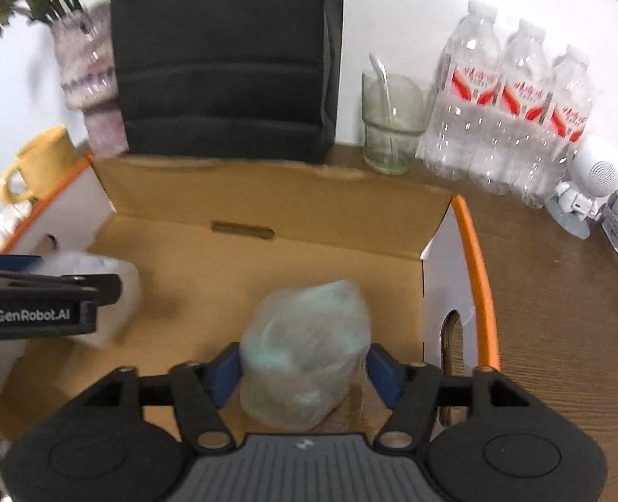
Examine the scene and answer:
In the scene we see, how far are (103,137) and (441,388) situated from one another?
0.48 m

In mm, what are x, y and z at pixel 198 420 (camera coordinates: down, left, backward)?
(38, 25, -59)

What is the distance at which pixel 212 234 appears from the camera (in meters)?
0.26

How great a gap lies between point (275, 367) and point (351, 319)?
36 millimetres

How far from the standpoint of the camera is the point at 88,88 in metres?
0.29

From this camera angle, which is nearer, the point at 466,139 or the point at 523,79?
the point at 523,79

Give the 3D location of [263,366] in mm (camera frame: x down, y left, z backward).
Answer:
(44, 17, -111)

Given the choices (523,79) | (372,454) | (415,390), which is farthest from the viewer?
(523,79)

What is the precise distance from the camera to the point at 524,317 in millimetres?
211

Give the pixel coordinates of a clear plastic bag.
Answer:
(305, 350)

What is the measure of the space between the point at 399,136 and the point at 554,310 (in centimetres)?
24.1

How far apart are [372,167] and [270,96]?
0.15 meters

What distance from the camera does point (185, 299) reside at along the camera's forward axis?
215mm

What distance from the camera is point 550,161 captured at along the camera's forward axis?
0.934 feet

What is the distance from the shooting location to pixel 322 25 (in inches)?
8.22

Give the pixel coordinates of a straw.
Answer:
(388,126)

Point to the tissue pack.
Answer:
(128,291)

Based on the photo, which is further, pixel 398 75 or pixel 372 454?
pixel 398 75

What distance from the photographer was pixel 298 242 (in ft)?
0.84

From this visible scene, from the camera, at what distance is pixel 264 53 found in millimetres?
240
